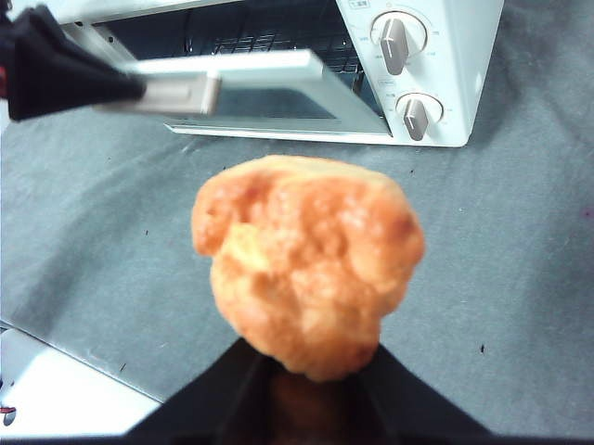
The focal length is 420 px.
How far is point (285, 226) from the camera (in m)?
0.081
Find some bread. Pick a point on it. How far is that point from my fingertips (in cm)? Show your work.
Where the fingertips would meet: pixel (307, 321), depth ≈ 12.3 cm
Bread: pixel (306, 260), depth ≈ 8.0 cm
Ahead = object depth − fingertip depth = 8.0 − 12.3 = -4.3 cm
Right of the fingertips ≈ -0.1 cm
Down from the fingertips ≈ -2.2 cm
Distance = √(ahead² + right² + down²) = √((-4.3)² + (-0.1)² + (-2.2)²) = 4.8 cm
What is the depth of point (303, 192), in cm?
8.4
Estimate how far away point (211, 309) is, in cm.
42.6
